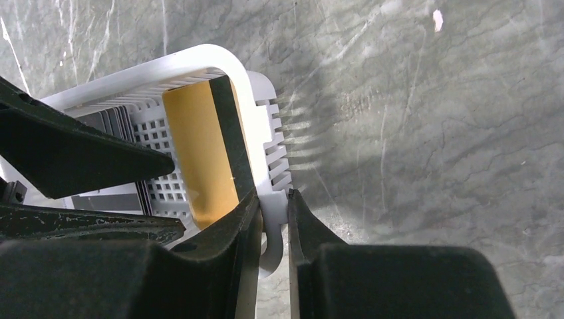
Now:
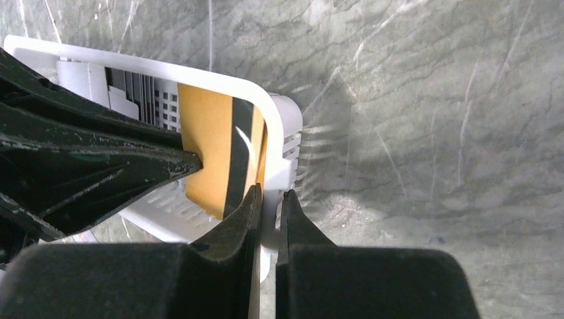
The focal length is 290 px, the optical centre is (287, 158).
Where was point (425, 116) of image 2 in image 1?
[351, 153]
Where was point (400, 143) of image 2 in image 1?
[333, 176]
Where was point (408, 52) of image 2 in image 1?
[332, 98]
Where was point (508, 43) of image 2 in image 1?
[407, 92]
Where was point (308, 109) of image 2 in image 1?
hidden
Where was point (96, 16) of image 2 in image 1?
[61, 63]
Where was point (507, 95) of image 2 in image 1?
[412, 134]
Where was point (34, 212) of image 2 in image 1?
moved
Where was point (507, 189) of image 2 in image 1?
[422, 214]
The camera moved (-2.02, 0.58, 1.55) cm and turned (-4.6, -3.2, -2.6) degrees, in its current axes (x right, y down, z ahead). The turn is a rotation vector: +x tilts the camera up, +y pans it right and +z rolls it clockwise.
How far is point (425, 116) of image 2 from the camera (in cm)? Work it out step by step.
Match in image 1: (351, 153)
Lens distortion: small
Without the rotation = (351, 153) rotated by (4.6, 3.2, 2.6) degrees = (369, 133)
Disparity in x = 369 - 425 = -56 px
Pixels from centre = 369 - 287 = 82 px
Depth = (focal length * move right - pixels from centre * move ahead) / disparity = (290 * (-2.02) - 82 * 1.55) / (-56) = (-585.8 - 127.1) / (-56) = -712.9 / (-56) = 12.7 cm
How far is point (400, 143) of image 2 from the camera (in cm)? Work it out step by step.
Match in image 1: (333, 176)
Lens distortion: small
Without the rotation = (333, 176) rotated by (4.6, 3.2, 2.6) degrees = (349, 155)
Disparity in x = 349 - 400 = -51 px
Pixels from centre = 349 - 287 = 62 px
Depth = (focal length * move right - pixels from centre * move ahead) / disparity = (290 * (-2.02) - 62 * 1.55) / (-51) = (-585.8 - 96.1) / (-51) = -681.9 / (-51) = 13.4 cm
